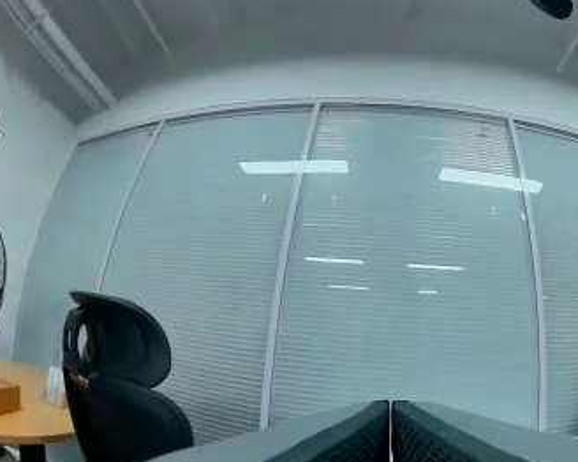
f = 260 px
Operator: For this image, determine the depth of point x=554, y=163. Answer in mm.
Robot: Somewhere near 1050 mm.
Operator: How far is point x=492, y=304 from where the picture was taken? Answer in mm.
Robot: Roughly 863 mm from the viewpoint.
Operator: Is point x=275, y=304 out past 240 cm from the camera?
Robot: no
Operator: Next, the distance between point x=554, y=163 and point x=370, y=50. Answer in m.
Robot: 1.534 m or so.
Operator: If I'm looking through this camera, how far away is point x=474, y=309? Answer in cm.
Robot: Looks like 88.2 cm.
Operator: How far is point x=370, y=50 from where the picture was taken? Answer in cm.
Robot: It's roughly 182.5 cm from the lens.
